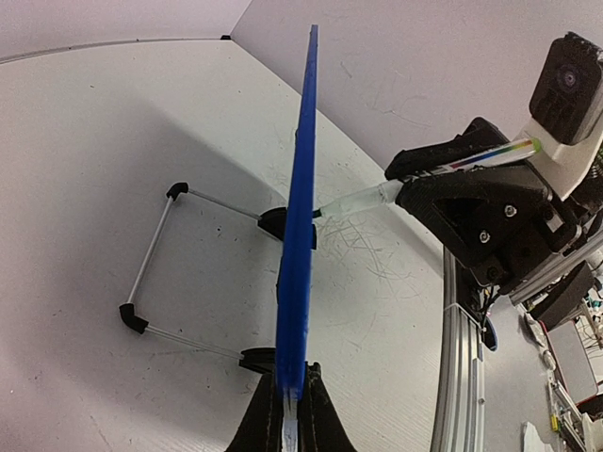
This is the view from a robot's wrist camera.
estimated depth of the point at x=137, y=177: 11.8 in.
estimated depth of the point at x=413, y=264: 20.9 in.
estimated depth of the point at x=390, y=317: 15.8 in.
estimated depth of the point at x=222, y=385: 8.8 in.
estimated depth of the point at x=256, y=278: 12.4 in.
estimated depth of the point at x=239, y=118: 19.2 in.
